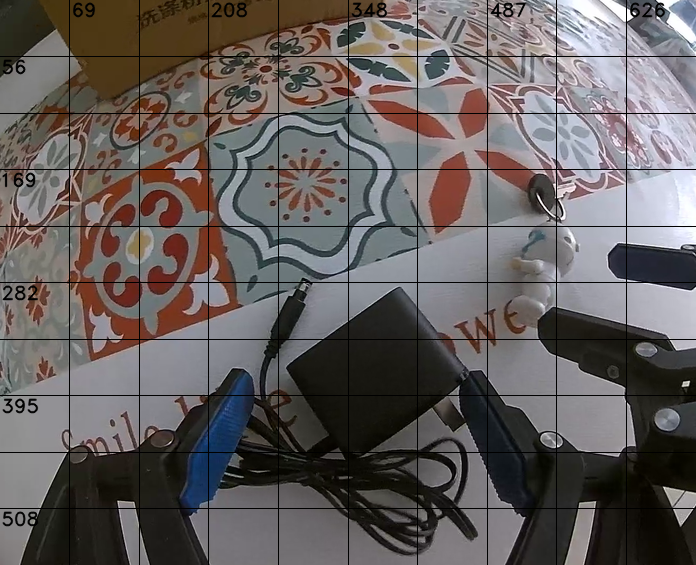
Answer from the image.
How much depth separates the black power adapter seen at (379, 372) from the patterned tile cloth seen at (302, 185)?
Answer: Taking the black power adapter seen at (379, 372) as the reference, the patterned tile cloth seen at (302, 185) is farther away by 1.8 inches.
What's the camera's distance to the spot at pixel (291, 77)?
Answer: Measured from the camera, the spot at pixel (291, 77) is 6.8 inches away.
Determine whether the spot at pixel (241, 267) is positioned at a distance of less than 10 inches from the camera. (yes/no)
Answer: Yes.
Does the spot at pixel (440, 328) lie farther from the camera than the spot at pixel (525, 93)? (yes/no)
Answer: No.
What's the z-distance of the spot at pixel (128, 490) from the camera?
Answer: The depth of the spot at pixel (128, 490) is 2.2 inches.
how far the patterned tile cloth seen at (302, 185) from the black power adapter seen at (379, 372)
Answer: Between the patterned tile cloth seen at (302, 185) and the black power adapter seen at (379, 372), the distance is 3.8 inches.
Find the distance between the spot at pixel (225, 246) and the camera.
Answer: The spot at pixel (225, 246) has a depth from the camera of 5.7 inches.
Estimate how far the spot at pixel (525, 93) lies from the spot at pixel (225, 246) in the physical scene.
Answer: distance from the spot at pixel (225, 246) to the spot at pixel (525, 93) is roughly 8.8 inches
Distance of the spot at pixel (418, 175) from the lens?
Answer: In camera coordinates, the spot at pixel (418, 175) has a depth of 6.2 inches.
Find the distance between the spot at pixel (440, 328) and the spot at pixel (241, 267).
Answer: From the spot at pixel (440, 328) to the spot at pixel (241, 267) it is 3.6 inches.
